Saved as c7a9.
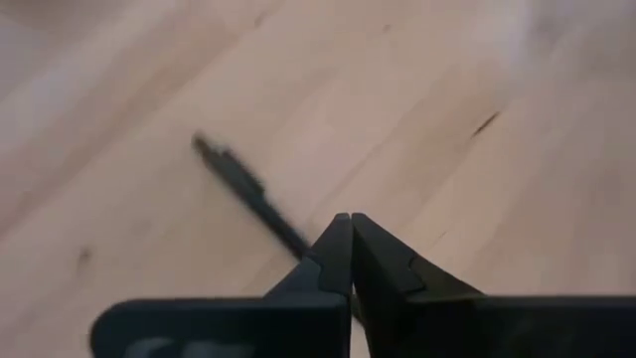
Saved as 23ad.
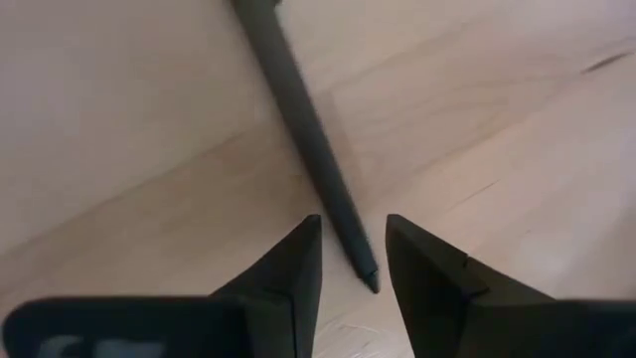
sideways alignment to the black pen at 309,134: Left 13 mm
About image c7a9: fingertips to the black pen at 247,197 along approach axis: 55 mm
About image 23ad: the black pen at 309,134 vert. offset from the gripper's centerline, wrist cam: Up 33 mm
